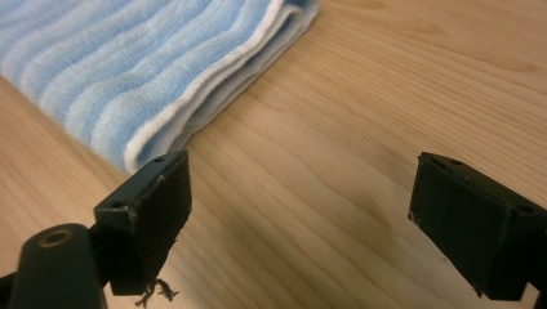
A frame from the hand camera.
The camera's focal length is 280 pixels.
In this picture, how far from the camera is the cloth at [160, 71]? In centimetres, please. That's 12.8 centimetres.
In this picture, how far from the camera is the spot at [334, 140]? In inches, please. I'd say 5.2 inches.
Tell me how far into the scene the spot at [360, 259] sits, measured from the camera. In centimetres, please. I'd say 11.0 centimetres.
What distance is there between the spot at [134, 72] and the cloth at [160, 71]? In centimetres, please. About 1.3 centimetres, straight-line.
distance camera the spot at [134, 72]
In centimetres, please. Its depth is about 13.1 centimetres.
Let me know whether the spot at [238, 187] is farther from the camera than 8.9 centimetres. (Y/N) Y.
